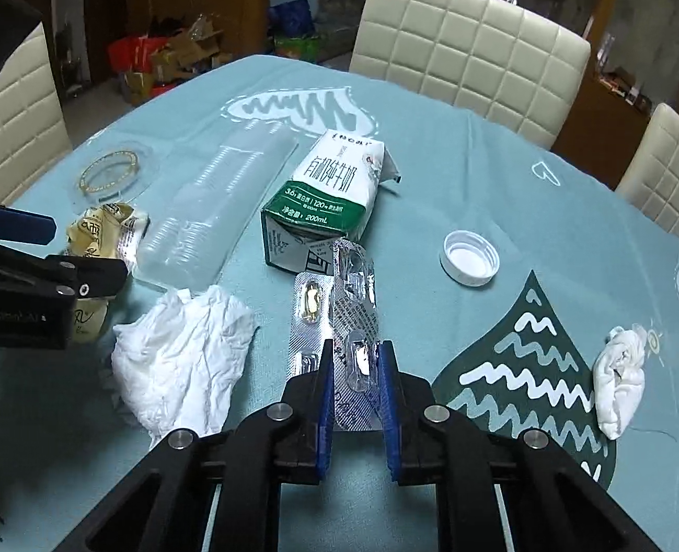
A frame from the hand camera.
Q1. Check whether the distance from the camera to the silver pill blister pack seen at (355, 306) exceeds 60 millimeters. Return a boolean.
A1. true

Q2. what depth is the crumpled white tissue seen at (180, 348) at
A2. around 116 millimeters

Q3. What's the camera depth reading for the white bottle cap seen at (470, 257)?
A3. around 197 millimeters

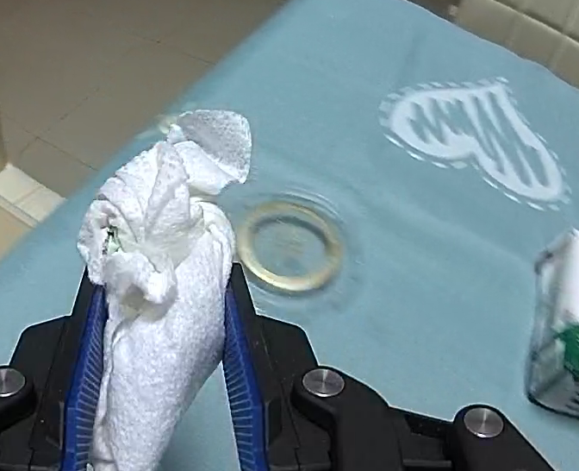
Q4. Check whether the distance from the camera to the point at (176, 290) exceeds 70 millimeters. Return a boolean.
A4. true

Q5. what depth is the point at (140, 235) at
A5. around 109 millimeters

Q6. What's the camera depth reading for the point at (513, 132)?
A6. around 411 millimeters

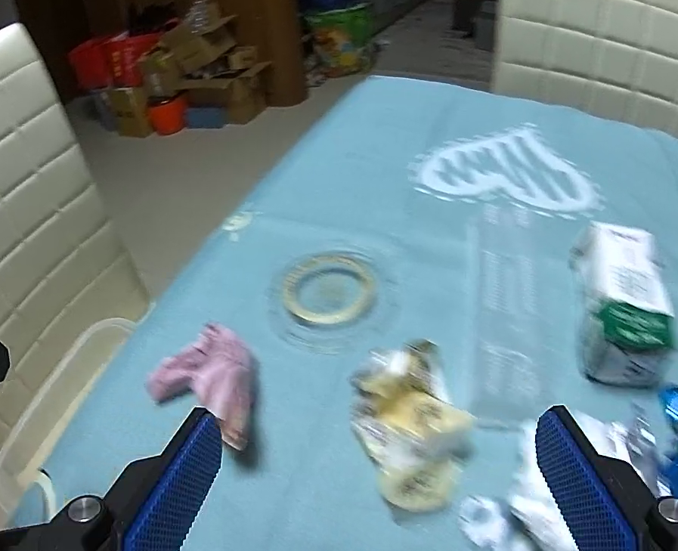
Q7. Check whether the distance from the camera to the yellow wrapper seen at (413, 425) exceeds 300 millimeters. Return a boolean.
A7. false

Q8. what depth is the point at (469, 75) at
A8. around 2391 millimeters

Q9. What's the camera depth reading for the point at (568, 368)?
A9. around 243 millimeters

